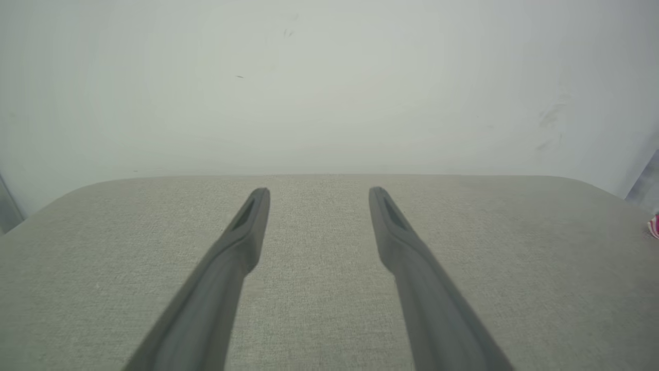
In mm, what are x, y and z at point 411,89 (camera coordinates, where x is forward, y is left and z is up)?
(603, -196, 207)

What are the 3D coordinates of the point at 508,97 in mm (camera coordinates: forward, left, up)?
(647, -467, 207)

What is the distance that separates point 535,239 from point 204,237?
0.428 m

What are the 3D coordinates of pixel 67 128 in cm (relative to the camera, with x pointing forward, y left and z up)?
(54.3, 58.8, 10.9)

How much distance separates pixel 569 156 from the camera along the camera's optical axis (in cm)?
76.9

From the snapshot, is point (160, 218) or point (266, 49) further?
point (266, 49)

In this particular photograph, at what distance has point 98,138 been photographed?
0.561 meters

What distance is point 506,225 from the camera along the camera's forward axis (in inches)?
14.05

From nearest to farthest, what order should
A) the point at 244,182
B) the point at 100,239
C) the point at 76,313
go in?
the point at 76,313, the point at 100,239, the point at 244,182

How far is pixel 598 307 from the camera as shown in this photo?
24.5 cm

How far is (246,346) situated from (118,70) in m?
0.596

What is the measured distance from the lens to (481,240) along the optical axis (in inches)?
12.82

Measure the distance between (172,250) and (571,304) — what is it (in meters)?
0.429

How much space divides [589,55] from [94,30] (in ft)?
3.777

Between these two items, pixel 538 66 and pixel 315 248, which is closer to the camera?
pixel 315 248

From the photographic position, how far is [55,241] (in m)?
0.289

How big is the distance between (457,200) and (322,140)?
1.103ft

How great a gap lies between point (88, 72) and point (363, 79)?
57.9 centimetres

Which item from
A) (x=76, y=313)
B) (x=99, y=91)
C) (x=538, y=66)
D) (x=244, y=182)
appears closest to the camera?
(x=76, y=313)

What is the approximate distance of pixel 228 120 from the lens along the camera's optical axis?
579 millimetres

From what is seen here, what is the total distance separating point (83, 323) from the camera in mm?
200

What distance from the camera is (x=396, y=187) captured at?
45.3 cm

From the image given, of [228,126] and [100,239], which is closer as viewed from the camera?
[100,239]
